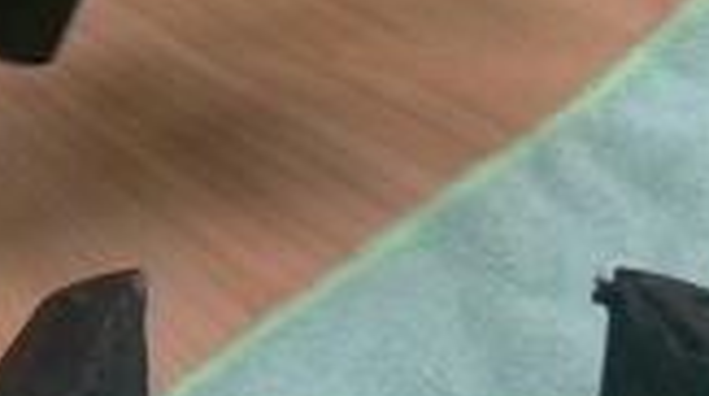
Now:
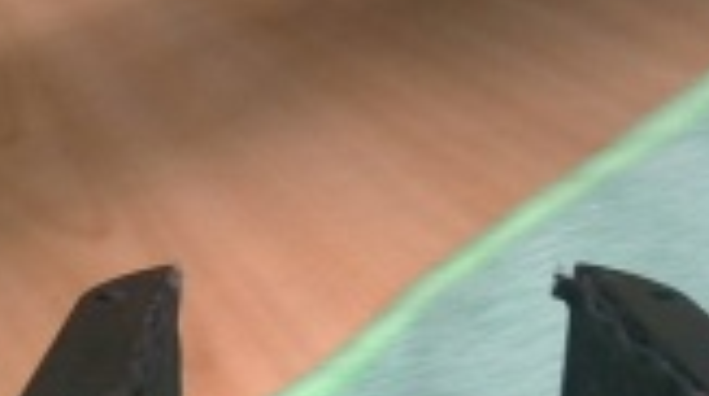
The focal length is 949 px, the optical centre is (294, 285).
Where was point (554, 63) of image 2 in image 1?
[328, 171]
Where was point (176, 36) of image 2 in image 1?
[1, 142]
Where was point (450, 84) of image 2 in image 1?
[238, 190]
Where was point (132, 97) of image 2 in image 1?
out of view
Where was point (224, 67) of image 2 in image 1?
[42, 171]
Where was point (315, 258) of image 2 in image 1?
hidden
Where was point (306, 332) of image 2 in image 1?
out of view
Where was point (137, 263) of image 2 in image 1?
out of view
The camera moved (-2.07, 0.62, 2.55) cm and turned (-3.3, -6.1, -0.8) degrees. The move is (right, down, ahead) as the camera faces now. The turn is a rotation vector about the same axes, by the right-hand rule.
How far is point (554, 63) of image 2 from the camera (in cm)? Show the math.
Match in image 1: (328, 171)
Lens distortion: small
Without the rotation = (328, 171) rotated by (3.3, 6.1, 0.8) degrees = (433, 115)
Shift in x = 433 - 554 = -121 px
Pixels from centre = 433 - 294 = 139 px
Depth = (focal length * move right - pixels from centre * move ahead) / shift = (949 * (-2.07) - 139 * 2.55) / (-121) = (-1964.43 - 354.45) / (-121) = -2318.88 / (-121) = 19.2 cm
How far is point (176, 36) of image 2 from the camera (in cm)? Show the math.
Match in image 1: (1, 142)
Lens distortion: small
Without the rotation = (1, 142) rotated by (3.3, 6.1, 0.8) degrees = (108, 87)
Shift in x = 108 - 176 = -68 px
Pixels from centre = 108 - 294 = -186 px
Depth = (focal length * move right - pixels from centre * move ahead) / shift = (949 * (-2.07) - (-186) * 2.55) / (-68) = (-1964.43 - (-474.3)) / (-68) = -1490.13 / (-68) = 21.9 cm
